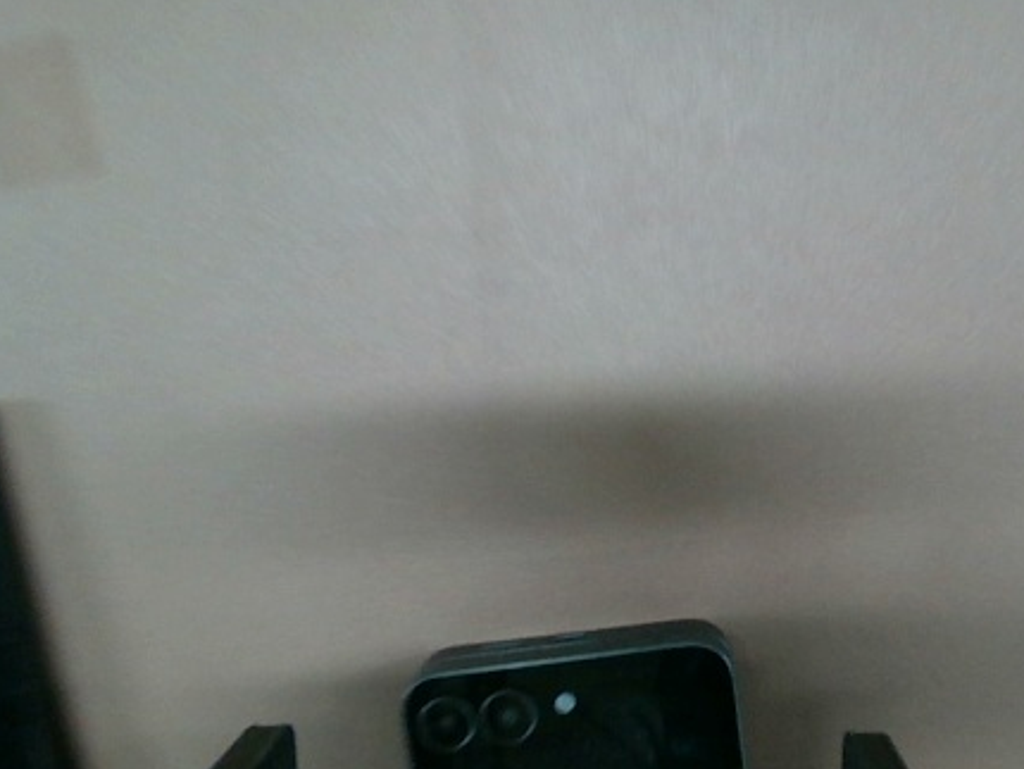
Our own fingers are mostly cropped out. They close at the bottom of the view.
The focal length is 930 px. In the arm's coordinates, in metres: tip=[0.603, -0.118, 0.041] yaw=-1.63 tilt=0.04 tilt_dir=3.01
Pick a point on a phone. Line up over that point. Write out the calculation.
Phone: pixel (577, 760)
Where the gripper would land: (579, 690)
Error right in the image ≈ -0.001 m
Error up in the image ≈ -0.015 m
Image right, in the arm's axes = (cos(yaw), sin(yaw)) = (cos(-1.63), sin(-1.63)) = (-0.059, -0.998)
Image up, in the arm's axes = (-sin(yaw), cos(yaw)) = (0.998, -0.059)
Move = error right * image right + error up * image up = -0.001 * (-0.059, -0.998) + (-0.015) * (0.998, -0.059) = (-0.015, 0.002) m
New position = tip + move = (0.603, -0.118) + (-0.015, 0.002) = (0.588, -0.116) m
Distance to move = sqrt((-0.015)^2 + 0.002^2) = 0.015 m
Lined up to begin with (within 0.02 m)? 0.015 < 0.02, so yes
